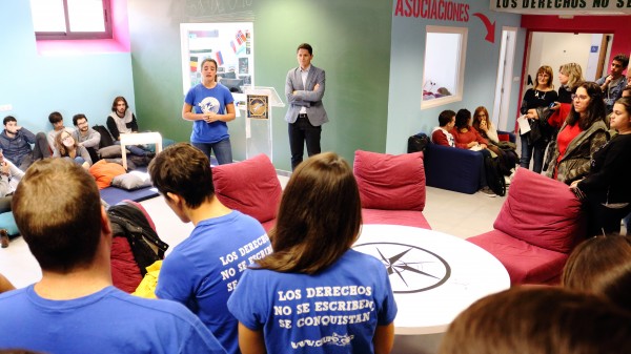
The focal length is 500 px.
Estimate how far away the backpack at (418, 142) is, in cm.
648.4
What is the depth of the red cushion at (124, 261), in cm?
258.2
